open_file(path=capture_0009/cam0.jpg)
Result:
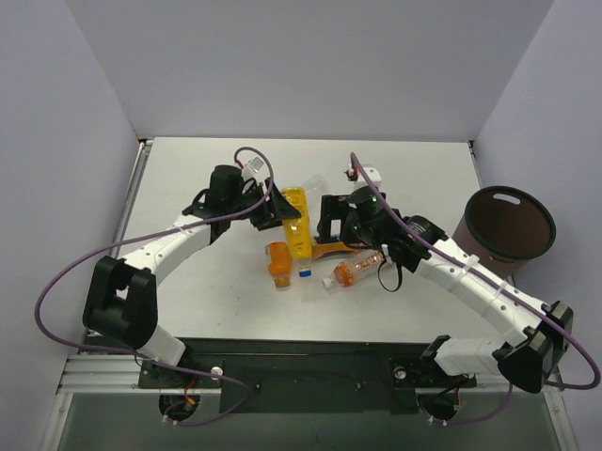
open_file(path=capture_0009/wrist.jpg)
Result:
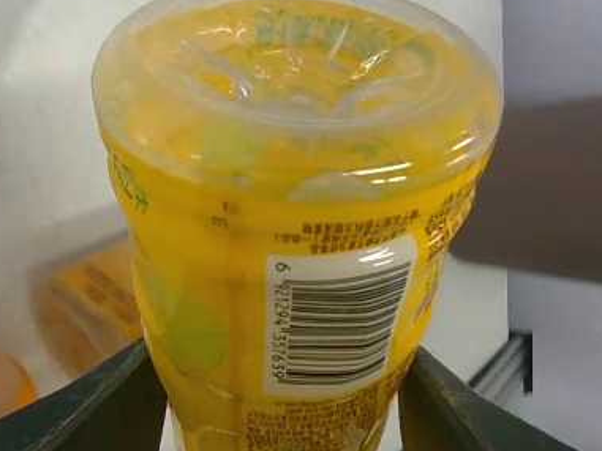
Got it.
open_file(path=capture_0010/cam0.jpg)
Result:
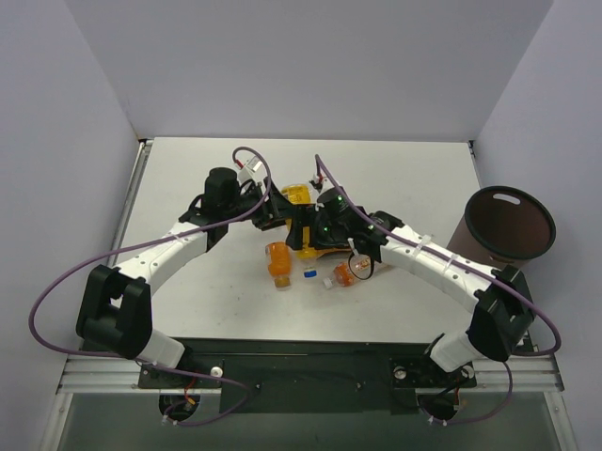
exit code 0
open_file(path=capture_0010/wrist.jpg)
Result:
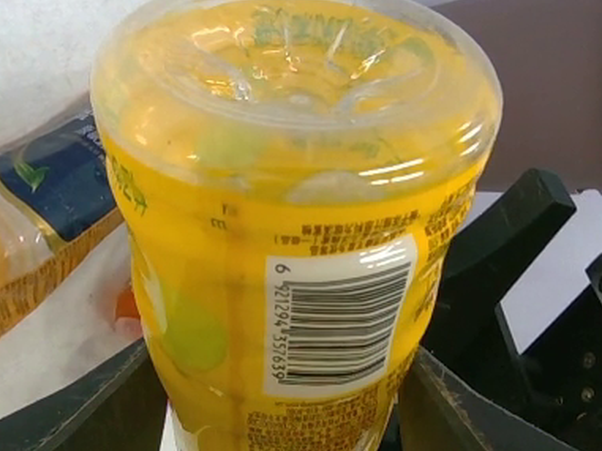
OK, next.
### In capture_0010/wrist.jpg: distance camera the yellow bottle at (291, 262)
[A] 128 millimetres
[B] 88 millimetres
B

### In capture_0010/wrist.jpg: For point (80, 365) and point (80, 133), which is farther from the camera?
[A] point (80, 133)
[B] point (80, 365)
B

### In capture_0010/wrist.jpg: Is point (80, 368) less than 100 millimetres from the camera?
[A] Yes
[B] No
B

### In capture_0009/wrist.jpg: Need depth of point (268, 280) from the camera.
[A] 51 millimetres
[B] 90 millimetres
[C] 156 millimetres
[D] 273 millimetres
B

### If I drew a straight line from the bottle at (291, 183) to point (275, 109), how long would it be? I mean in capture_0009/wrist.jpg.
16 millimetres.

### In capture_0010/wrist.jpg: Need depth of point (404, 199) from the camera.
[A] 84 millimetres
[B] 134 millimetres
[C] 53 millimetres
A

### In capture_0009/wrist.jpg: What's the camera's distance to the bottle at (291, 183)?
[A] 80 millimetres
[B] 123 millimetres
A

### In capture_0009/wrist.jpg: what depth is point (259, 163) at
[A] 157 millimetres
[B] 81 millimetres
B

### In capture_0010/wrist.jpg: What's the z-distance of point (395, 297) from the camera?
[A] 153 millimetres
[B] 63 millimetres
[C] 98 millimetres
C

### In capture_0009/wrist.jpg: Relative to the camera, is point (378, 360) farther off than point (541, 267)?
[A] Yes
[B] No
B

